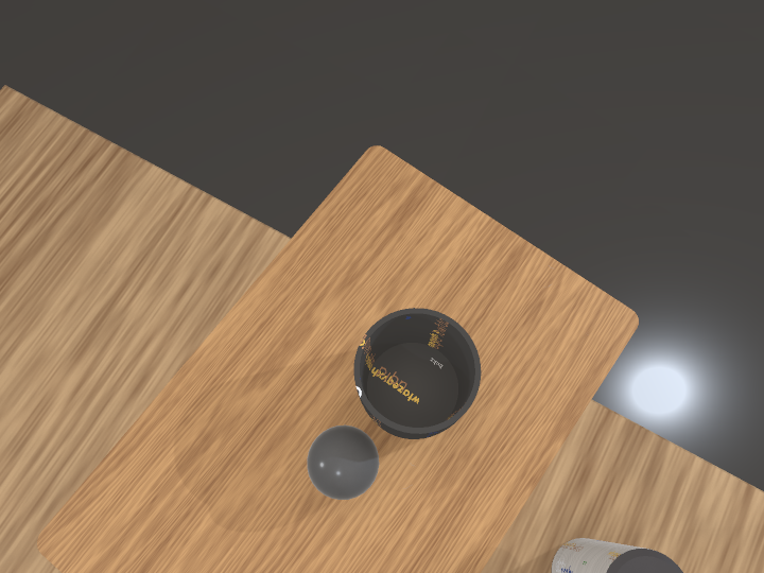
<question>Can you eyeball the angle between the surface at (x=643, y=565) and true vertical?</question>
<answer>About 90 deg</answer>
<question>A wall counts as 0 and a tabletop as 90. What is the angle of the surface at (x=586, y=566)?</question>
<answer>About 0 deg</answer>
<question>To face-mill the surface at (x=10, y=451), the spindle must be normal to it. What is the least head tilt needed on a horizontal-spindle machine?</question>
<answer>About 90 deg</answer>
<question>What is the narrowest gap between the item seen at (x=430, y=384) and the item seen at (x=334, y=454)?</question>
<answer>About 0.011 m</answer>
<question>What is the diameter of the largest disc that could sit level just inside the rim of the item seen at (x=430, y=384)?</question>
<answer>About 0.085 m</answer>
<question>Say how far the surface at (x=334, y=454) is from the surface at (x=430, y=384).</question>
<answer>About 0.112 m</answer>
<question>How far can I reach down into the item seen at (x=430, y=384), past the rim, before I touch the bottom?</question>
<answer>About 0.079 m</answer>
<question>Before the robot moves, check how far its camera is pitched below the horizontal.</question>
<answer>About 71 deg</answer>
